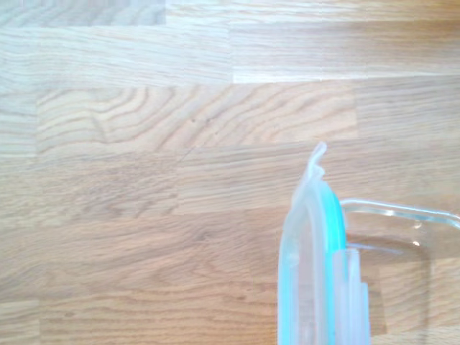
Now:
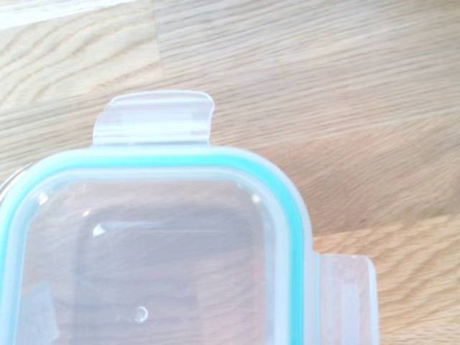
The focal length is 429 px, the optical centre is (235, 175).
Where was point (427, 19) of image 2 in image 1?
out of view
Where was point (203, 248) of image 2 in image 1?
[386, 259]
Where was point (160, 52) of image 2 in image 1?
[357, 119]
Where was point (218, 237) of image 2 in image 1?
[396, 253]
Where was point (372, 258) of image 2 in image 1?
out of view
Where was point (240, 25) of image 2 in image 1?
[411, 108]
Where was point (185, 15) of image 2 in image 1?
[375, 95]
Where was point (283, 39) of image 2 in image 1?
[438, 122]
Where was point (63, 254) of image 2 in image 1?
[291, 254]
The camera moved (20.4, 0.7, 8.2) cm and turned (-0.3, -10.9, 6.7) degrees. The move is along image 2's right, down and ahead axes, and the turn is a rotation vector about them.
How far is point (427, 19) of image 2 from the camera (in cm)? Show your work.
Match in image 1: out of view, so can't triangulate
Depth by eye ≈ 24.3 cm
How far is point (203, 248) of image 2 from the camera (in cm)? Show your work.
Match in image 1: (386, 259)
Lens distortion: small
With the camera's turn undone = (386, 259) rotated by (0.3, 10.9, -6.7) degrees = (495, 240)
Disparity in x = 495 − 203 = 292 px
Pixels from centre = 495 − 235 = 260 px
Depth = (focal length × move right − pixels from centre × move ahead) / disparity = (429 × 20.4 − 260 × 8.2) / 292 = (8751.6 − 2132) / 292 = 6619.6 / 292 = 22.7 cm
